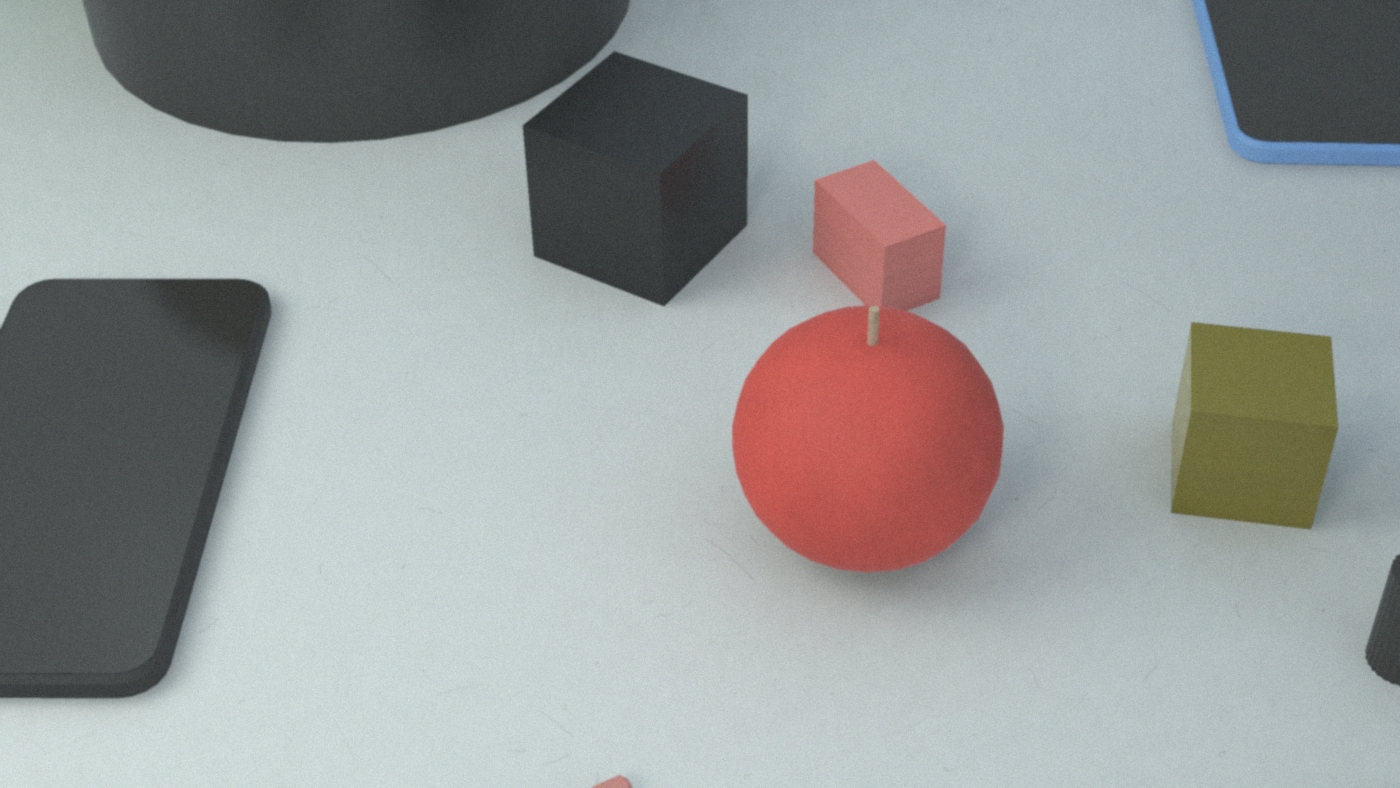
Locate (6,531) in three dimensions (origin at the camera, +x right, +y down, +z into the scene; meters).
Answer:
(-0.176, 0.035, 0.503)

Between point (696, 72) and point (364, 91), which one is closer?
point (364, 91)

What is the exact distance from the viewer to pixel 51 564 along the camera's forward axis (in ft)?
1.620

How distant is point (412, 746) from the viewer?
0.459 meters

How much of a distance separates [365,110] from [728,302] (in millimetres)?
145

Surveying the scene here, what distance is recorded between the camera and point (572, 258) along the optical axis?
0.591 m

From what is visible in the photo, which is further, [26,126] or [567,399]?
[26,126]

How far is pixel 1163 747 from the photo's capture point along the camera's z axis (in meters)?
0.456

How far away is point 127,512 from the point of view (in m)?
0.507

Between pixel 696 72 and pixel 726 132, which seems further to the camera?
pixel 696 72

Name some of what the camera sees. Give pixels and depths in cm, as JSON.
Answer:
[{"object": "cube", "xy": [638, 176], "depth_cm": 55.5}]

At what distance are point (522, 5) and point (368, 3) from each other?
0.053 meters

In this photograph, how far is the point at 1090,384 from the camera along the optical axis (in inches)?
21.73

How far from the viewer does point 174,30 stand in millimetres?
632

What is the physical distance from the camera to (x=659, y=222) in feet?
1.841

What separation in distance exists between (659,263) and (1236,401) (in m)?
0.169

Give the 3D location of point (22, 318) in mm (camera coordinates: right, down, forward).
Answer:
(-194, -22, 568)

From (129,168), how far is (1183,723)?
37.6 cm
